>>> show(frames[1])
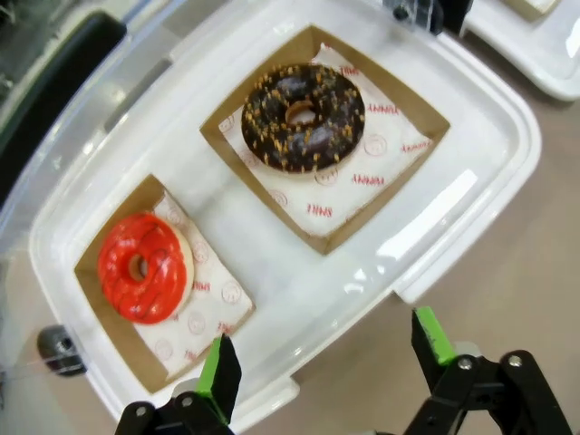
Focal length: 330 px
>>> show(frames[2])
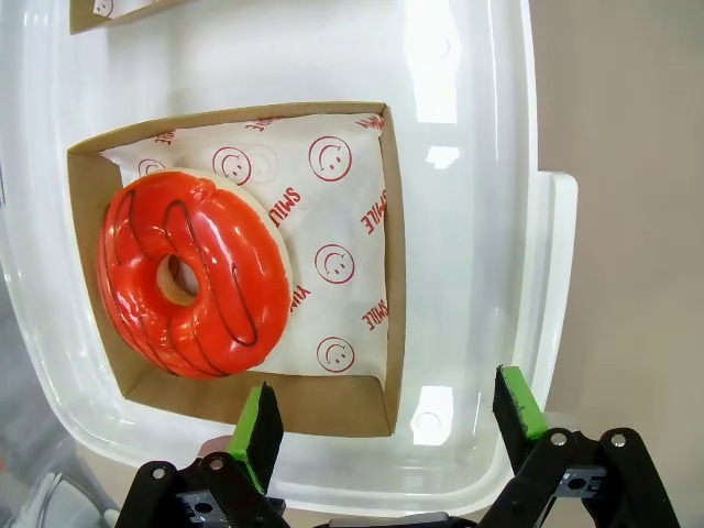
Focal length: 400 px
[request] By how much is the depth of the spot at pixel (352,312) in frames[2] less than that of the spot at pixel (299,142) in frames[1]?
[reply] 2.0 inches
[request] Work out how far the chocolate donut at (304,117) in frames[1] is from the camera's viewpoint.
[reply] approximately 9.9 inches
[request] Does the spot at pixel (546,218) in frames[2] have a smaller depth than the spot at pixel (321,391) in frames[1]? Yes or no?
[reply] yes
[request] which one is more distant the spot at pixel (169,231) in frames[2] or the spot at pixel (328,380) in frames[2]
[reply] the spot at pixel (328,380) in frames[2]
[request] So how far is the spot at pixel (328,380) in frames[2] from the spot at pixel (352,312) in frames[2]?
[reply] approximately 1.5 inches
